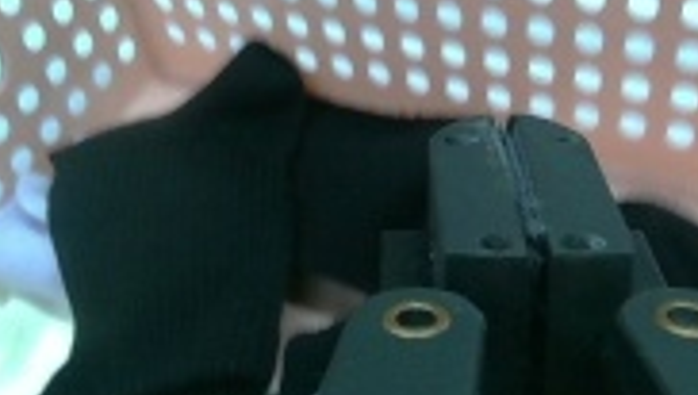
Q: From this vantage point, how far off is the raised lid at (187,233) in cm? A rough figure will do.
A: Raised lid not found
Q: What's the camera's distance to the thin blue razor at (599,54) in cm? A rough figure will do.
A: Thin blue razor not found
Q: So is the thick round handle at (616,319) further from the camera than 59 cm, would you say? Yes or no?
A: Not found
Q: At which pixel can you see a black sock, and how far away, in cm?
A: (170,243), 25 cm
